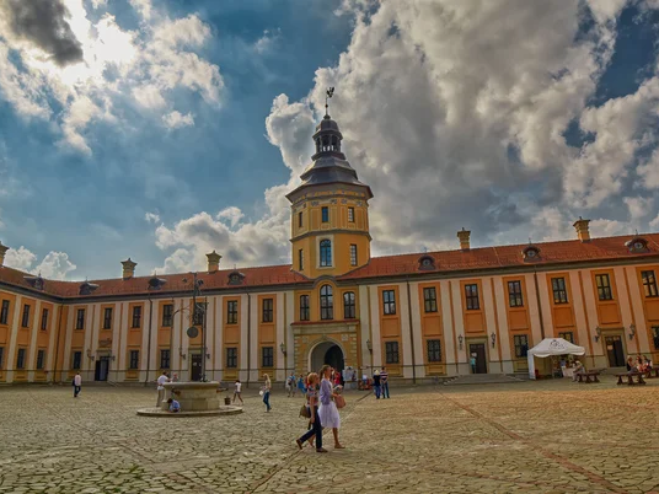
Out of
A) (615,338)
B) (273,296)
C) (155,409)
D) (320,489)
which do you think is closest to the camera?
(320,489)

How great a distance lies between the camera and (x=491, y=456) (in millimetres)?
8935

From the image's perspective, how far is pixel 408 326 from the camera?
38.7 metres

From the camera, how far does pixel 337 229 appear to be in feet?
139

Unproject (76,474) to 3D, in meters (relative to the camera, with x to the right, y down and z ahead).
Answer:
(-3.95, 3.57, 8.02)

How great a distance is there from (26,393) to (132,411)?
15.7m

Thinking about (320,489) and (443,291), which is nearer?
(320,489)

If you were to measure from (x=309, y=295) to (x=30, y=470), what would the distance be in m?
33.0

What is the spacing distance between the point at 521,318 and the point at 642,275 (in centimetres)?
843

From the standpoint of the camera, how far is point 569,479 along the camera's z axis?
6.98 meters

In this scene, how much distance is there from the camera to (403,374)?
37857 millimetres

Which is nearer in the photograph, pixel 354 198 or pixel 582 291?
pixel 582 291

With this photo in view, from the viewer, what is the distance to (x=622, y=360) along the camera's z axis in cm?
3491

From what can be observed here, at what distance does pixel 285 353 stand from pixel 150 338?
40.2ft

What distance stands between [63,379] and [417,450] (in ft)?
142

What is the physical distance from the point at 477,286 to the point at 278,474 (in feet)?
107

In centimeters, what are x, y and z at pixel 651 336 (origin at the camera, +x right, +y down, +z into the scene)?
(2122, 589, 3477)

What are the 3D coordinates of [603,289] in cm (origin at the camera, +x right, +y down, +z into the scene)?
(1898, 295, 3646)

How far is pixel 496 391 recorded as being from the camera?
26237 mm

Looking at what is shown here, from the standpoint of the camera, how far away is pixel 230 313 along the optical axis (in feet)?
139

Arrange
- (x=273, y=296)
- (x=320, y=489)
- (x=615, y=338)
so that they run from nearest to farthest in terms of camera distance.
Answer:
(x=320, y=489)
(x=615, y=338)
(x=273, y=296)

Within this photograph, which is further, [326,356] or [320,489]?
[326,356]

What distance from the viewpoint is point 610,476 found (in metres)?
7.10
